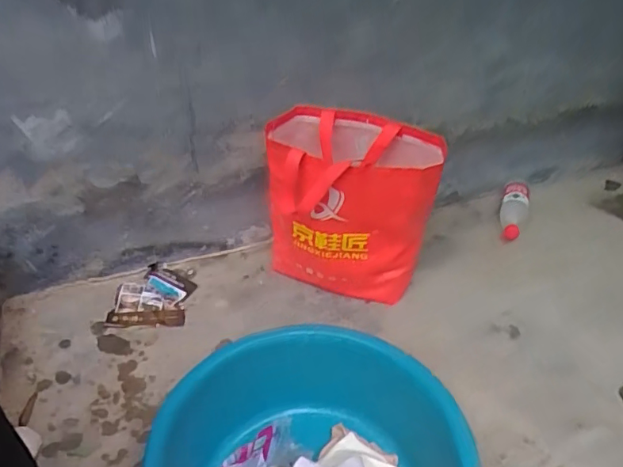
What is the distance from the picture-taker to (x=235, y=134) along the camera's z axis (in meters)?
0.962

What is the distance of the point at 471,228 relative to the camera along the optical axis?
1231 millimetres

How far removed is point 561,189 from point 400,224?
2.312 feet

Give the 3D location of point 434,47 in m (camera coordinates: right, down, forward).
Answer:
(0.257, -0.388, 1.083)

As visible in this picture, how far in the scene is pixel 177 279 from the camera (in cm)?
101.9

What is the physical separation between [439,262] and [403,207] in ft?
0.927

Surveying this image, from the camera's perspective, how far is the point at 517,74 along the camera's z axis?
1.166 m

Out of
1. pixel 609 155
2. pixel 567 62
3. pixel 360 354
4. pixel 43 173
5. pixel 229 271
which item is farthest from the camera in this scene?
pixel 609 155

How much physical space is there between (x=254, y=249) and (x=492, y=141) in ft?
2.083

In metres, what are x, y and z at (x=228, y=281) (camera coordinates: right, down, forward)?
(-0.166, 0.096, 1.041)

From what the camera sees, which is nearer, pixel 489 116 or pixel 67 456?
pixel 67 456

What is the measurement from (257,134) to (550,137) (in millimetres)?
775

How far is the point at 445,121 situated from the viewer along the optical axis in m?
1.205

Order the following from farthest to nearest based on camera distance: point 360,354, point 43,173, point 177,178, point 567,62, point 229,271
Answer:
1. point 567,62
2. point 229,271
3. point 177,178
4. point 43,173
5. point 360,354

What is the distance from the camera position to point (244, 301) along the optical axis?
1.005 metres

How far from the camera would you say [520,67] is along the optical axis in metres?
1.156

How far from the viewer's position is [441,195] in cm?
126.9

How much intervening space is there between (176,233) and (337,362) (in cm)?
45.4

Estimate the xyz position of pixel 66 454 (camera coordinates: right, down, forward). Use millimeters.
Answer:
(-341, 308, 722)

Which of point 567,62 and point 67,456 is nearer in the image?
point 67,456

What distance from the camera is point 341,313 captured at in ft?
3.198

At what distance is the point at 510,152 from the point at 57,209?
1.025 metres

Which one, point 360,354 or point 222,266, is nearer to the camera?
point 360,354
